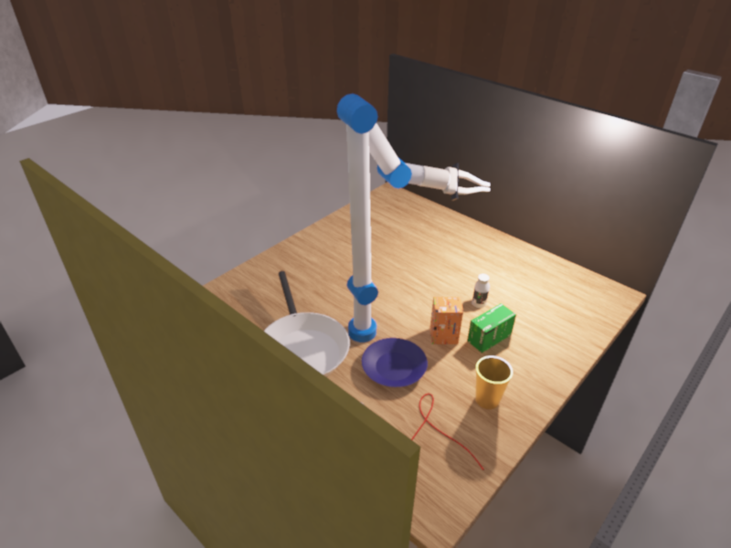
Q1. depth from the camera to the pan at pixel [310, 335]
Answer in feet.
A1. 5.0 ft

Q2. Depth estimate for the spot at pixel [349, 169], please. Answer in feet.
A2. 3.9 ft

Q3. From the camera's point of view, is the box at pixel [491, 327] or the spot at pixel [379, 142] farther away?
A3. The box at pixel [491, 327]

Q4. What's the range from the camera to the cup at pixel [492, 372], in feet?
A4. 4.4 ft

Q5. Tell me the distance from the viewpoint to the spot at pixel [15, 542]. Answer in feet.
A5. 6.2 ft

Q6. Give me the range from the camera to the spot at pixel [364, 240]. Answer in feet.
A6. 4.3 ft

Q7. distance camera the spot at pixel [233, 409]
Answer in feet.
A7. 3.1 ft

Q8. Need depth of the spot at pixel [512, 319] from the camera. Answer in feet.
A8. 4.9 ft

